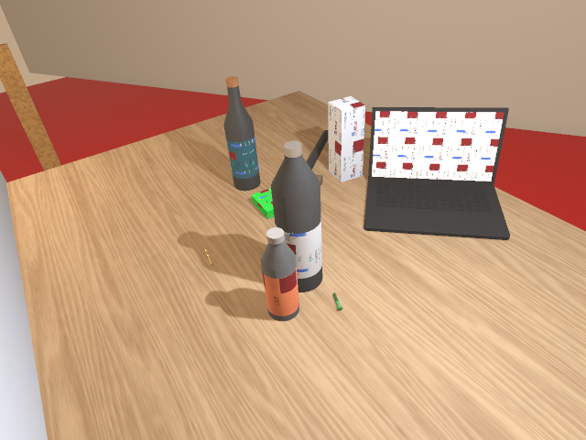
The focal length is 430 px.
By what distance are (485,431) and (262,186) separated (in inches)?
30.66

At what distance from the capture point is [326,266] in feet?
3.04

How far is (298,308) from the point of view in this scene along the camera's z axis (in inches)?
32.28

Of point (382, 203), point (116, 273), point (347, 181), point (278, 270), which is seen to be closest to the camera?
point (278, 270)

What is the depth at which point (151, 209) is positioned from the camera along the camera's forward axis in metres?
1.14

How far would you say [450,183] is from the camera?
112.4 cm

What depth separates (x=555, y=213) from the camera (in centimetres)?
220.2

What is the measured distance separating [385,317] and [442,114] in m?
0.54

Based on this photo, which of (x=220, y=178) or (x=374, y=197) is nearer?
(x=374, y=197)

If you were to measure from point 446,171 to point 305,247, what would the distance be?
0.52 meters

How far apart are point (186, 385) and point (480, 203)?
30.83 inches

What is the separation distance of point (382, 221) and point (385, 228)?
0.03 meters

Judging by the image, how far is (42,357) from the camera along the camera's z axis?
77.5cm

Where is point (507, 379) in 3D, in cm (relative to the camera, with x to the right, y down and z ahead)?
(34.3, 25.4, 69.8)

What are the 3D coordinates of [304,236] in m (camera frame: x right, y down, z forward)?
(0.021, 0.029, 0.780)

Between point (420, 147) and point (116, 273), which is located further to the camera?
point (420, 147)

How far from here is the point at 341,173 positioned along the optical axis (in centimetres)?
116.6

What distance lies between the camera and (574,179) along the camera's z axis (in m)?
2.43

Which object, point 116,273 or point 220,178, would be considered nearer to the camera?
point 116,273

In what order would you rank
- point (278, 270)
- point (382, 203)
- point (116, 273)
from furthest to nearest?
point (382, 203), point (116, 273), point (278, 270)

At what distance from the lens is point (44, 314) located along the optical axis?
859 millimetres

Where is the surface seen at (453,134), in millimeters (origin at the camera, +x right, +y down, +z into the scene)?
(396, -212, 1073)

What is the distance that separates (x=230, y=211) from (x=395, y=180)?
0.45 metres
